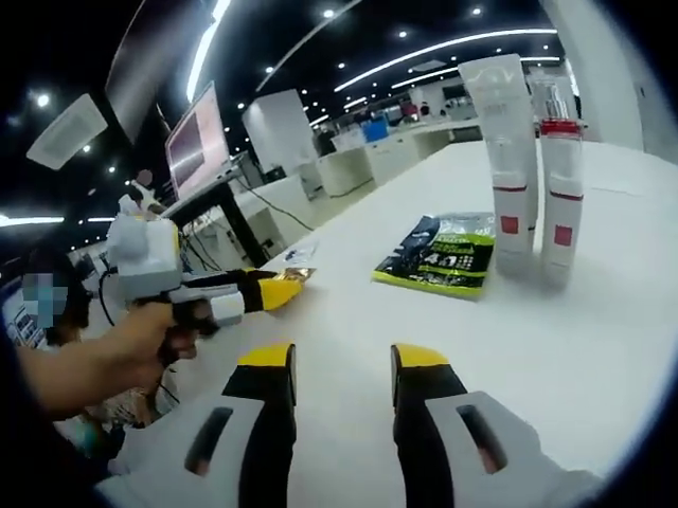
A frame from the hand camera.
- Is the spot at pixel <165, 337> nearer to the point the photo was taken from than the spot at pixel <402, 369>?
- Nope.
- need distance the spot at pixel <510, 234> to the spot at pixel <232, 102>
I need it in inches. Round it. Write numbers in words.
- One hundred ninety-six inches.
- Compute the norm of the vector from the spot at pixel <382, 279> to the spot at pixel <482, 271>. I need it in inches. Round it. Write numbers in words.
- Four inches.
- What's the length of the vector from the spot at pixel <165, 337> to the spot at pixel <402, 369>? I need it in inches. Round it. Write numbers in words.
- Eight inches.
